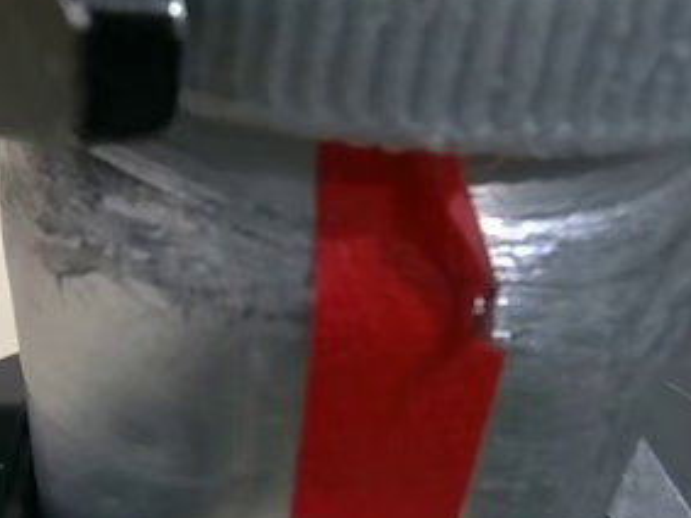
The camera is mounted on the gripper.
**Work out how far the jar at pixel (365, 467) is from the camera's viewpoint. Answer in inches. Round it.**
2 inches

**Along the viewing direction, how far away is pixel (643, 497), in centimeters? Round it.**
7 centimeters

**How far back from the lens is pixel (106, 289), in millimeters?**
55 millimeters

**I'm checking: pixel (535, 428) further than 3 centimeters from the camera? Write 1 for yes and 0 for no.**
1

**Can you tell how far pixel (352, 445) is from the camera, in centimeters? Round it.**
6 centimeters

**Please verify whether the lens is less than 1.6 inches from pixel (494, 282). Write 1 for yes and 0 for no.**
0

